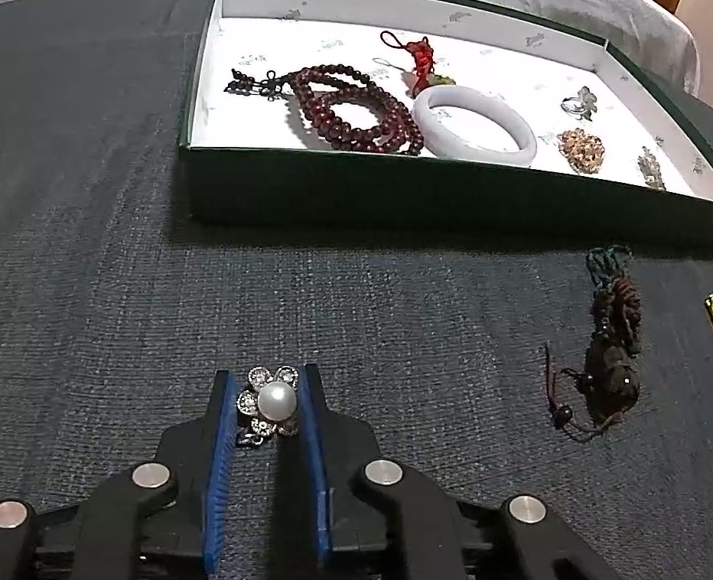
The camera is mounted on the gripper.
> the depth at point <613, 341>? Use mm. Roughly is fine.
Point <613, 341> sits about 159 millimetres away.
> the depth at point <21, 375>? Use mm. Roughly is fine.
Point <21, 375> sits about 114 millimetres away.
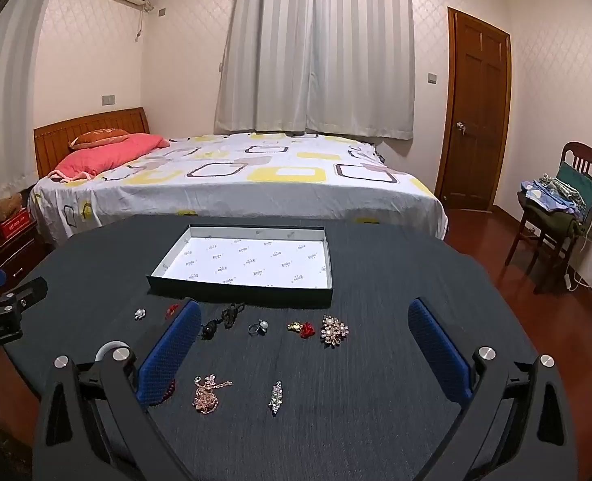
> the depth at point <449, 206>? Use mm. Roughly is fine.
Point <449, 206> sits about 2154 millimetres away.
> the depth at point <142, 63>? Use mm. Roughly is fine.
Point <142, 63> sits about 1665 millimetres away.
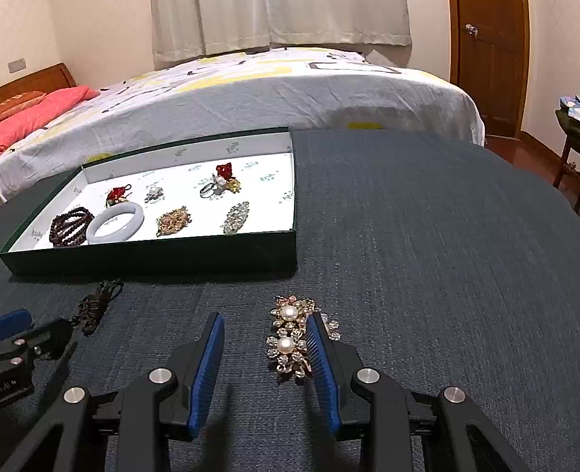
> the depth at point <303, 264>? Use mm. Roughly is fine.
Point <303, 264> sits about 211 millimetres away.
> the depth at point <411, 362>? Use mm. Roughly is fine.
Point <411, 362> sits about 144 millimetres away.
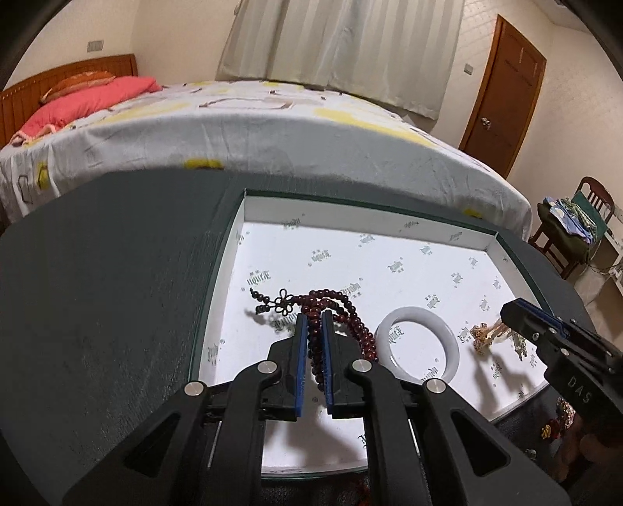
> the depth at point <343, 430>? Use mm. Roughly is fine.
Point <343, 430> sits about 108 millimetres away.
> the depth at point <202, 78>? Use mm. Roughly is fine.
Point <202, 78> sits about 1238 millimetres away.
